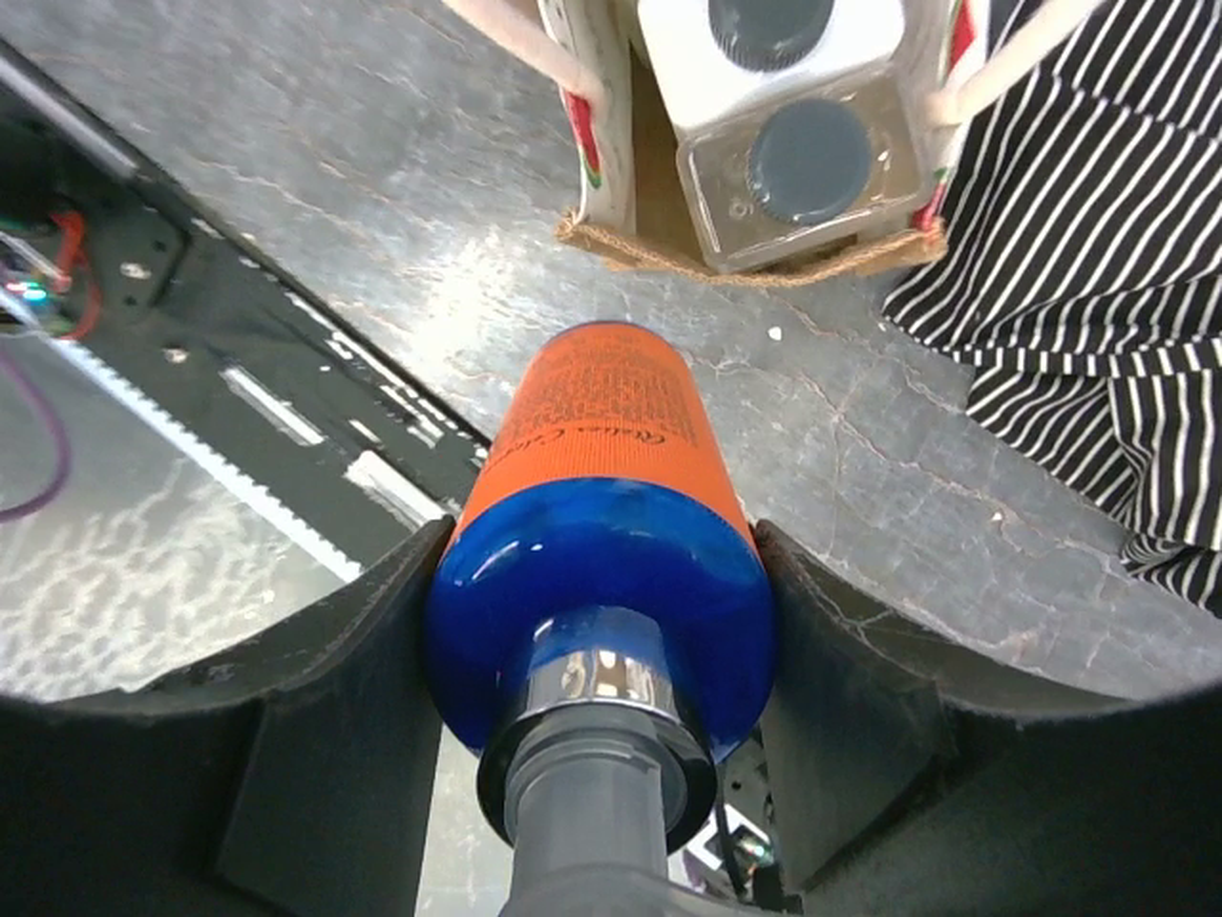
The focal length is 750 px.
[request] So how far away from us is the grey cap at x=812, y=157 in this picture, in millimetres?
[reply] The grey cap at x=812, y=157 is at a depth of 215 mm.
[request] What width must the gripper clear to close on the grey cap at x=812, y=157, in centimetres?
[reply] The estimated width of the grey cap at x=812, y=157 is 3.5 cm.
